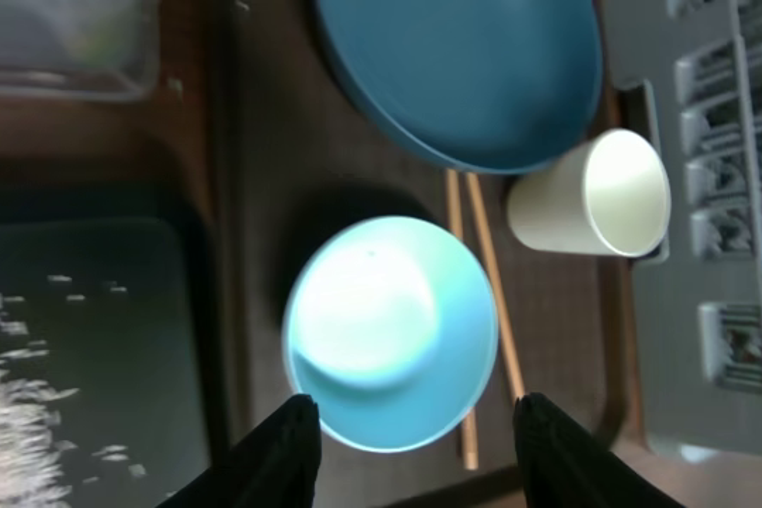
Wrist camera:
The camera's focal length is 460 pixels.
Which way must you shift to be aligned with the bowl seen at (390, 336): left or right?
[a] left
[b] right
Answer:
[a]
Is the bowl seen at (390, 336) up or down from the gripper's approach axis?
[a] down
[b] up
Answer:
[a]
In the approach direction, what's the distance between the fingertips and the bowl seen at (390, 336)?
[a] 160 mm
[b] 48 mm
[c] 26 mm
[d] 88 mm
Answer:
[a]
